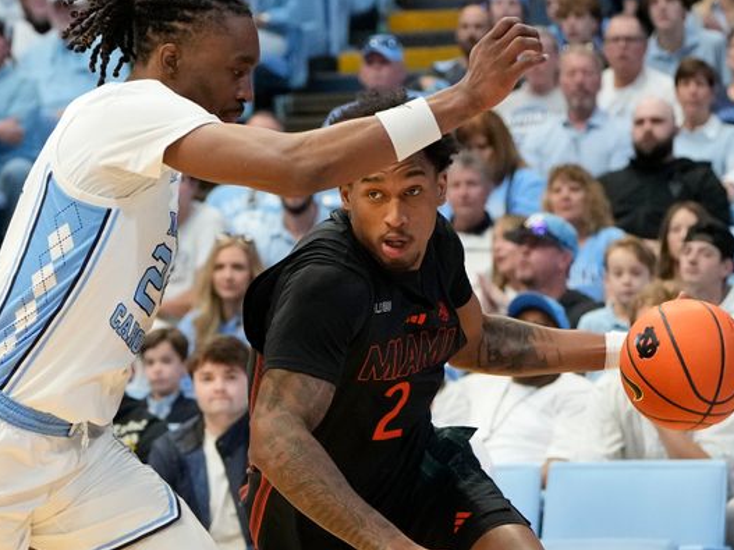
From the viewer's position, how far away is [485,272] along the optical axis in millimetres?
8977

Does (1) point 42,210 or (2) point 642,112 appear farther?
(2) point 642,112

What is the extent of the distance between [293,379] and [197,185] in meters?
6.64

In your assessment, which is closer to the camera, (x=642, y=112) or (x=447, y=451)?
(x=447, y=451)

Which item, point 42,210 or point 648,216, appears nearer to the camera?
point 42,210

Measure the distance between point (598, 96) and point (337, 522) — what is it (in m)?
6.99

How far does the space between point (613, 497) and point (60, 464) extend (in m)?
3.22

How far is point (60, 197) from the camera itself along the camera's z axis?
4159 millimetres

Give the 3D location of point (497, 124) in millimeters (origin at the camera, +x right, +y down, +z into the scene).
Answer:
(738, -848, 9702)

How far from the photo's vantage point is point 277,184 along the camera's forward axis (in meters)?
3.68

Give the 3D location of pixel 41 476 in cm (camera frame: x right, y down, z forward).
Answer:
(-79, 49, 421)

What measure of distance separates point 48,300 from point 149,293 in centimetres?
25

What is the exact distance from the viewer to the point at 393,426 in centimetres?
451

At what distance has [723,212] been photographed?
357 inches

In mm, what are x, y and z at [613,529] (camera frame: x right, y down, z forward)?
(992, 1026, 6916)

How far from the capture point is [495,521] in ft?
14.3

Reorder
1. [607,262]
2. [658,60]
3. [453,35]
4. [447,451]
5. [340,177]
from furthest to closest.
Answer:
[453,35]
[658,60]
[607,262]
[447,451]
[340,177]

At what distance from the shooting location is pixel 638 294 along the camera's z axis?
24.5 feet

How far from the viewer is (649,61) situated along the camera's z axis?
36.0 ft

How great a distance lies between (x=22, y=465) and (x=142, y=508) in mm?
316

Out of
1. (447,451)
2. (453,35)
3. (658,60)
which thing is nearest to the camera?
(447,451)

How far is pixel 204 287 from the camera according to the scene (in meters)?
8.87

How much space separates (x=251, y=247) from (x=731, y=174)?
2.74 m
